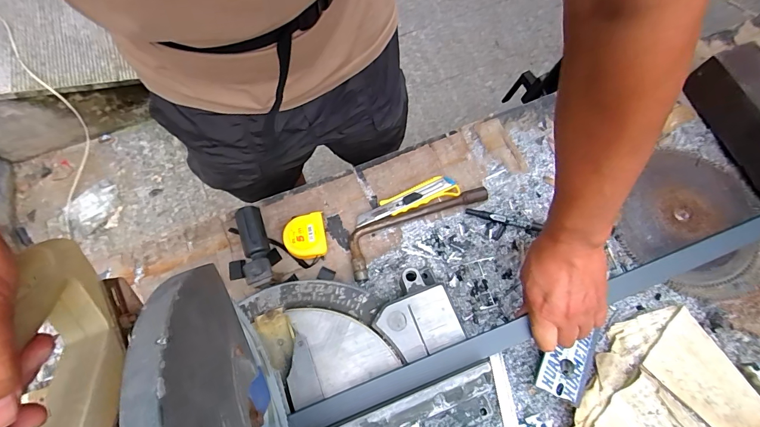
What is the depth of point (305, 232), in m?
0.576
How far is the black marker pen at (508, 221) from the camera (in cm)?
61.4
